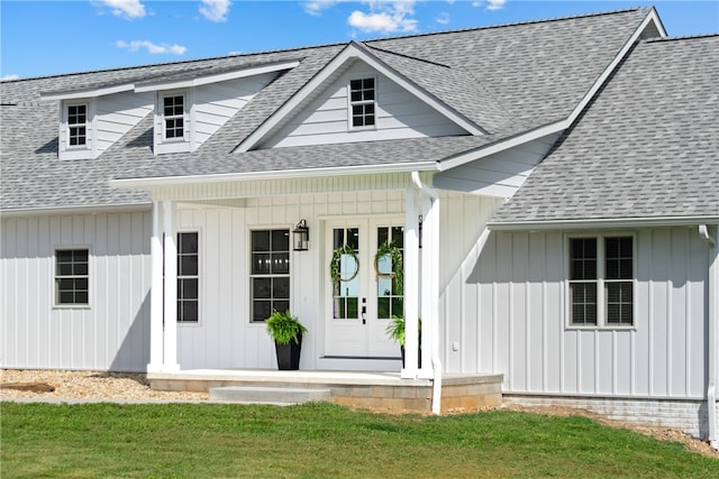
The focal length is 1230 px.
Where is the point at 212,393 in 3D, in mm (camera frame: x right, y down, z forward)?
(-2112, 2217, 17672)

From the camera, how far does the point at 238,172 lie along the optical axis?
1831cm

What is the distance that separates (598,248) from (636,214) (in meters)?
0.87

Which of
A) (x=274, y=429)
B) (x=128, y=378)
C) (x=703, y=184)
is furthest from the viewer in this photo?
(x=128, y=378)

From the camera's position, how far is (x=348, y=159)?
17984 millimetres

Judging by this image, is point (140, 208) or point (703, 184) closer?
point (703, 184)

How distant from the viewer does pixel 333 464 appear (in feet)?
40.9

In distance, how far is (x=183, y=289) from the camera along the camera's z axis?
21.5 m

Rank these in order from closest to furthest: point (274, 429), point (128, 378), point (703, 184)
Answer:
point (274, 429), point (703, 184), point (128, 378)

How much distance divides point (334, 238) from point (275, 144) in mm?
1825

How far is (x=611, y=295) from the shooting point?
1797 cm

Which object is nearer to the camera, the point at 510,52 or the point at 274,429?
the point at 274,429

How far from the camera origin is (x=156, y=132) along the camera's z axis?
74.9 feet

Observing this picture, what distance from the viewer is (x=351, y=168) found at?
17.2 m

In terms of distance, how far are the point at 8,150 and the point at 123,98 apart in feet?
9.79

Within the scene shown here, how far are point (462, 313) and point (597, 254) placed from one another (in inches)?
89.4

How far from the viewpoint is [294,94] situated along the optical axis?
19656mm

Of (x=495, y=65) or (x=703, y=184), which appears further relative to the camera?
(x=495, y=65)

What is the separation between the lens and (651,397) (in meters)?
17.6

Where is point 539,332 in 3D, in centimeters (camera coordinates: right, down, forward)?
(269, 139, 1831)

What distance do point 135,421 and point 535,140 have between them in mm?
8062

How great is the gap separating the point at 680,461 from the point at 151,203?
10.4m

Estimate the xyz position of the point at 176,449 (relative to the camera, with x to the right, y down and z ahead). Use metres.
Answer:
(-1.95, 2.24, 13.09)
